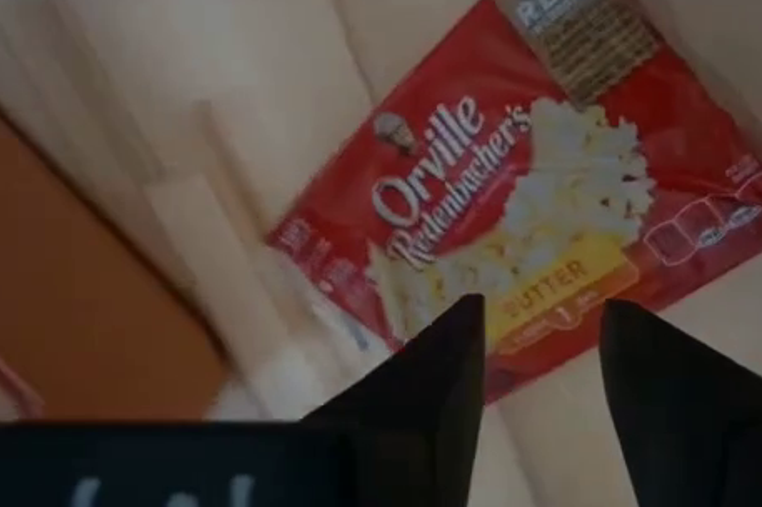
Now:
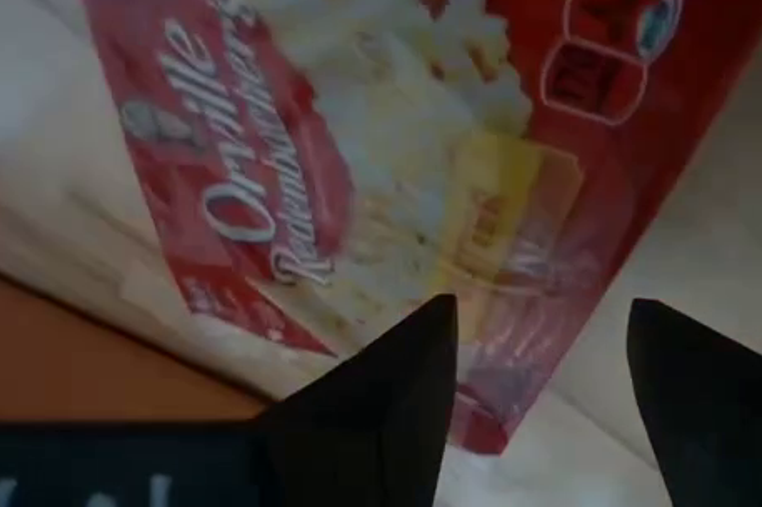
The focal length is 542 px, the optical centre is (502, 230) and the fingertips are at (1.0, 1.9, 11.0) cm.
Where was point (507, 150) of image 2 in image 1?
[609, 251]
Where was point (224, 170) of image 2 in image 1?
[409, 173]
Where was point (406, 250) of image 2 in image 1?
[496, 272]
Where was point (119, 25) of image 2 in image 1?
[432, 82]
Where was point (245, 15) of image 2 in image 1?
[523, 125]
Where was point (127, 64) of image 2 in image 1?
[413, 98]
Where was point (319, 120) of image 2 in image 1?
[511, 185]
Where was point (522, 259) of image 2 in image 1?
[568, 308]
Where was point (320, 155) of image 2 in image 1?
[490, 200]
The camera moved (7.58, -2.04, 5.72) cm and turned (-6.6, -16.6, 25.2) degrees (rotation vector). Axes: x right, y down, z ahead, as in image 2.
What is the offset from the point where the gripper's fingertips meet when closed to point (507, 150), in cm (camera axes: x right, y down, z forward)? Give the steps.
In image 1: (609, 251)
Lens distortion: small
Corrected for the turn = (609, 251) rotated by (6.6, 16.6, -25.2) degrees = (768, 99)
Parallax in x = 768 - 507 = 261 px
Pixels from centre = 768 - 502 = 266 px
Depth = (focal length * move right - pixels from centre * move ahead) / parallax = (542 * 7.58 - 266 * 5.72) / 261 = (4108.36 - 1521.52) / 261 = 2586.84 / 261 = 9.9 cm
Right of the camera = (x - centre x) * depth / focal length = (507 - 502) * 9.9 / 542 = 0.1 cm
Down from the camera = (y - centre y) * depth / focal length = (150 - 230) * 9.9 / 542 = -1.5 cm
Offset = (right, down, depth) - fingertips = (0.1, -1.5, 9.9) - (1.0, 1.9, 11.0) = (-0.9, -3.4, -1.1) cm
If I closed now, would that point be between the fingertips? no
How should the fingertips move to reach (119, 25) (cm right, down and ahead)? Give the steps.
In image 1: (432, 82)
Lens distortion: small
Corrected for the turn = (432, 82) rotated by (6.6, 16.6, -25.2) degrees = (513, 28)
Parallax in x = 513 - 119 = 394 px
Pixels from centre = 513 - 502 = 11 px
Depth = (focal length * move right - pixels from centre * move ahead) / parallax = (542 * 7.58 - 11 * 5.72) / 394 = (4108.36 - 62.92) / 394 = 4045.44 / 394 = 10.3 cm
Right of the camera = (x - centre x) * depth / focal length = (119 - 502) * 10.3 / 542 = -7.3 cm
Down from the camera = (y - centre y) * depth / focal length = (25 - 230) * 10.3 / 542 = -3.9 cm
Offset = (right, down, depth) - fingertips = (-7.3, -3.9, 10.3) - (1.0, 1.9, 11.0) = (-8.3, -5.8, -0.7) cm
If I closed now, would that point be between the fingertips? no
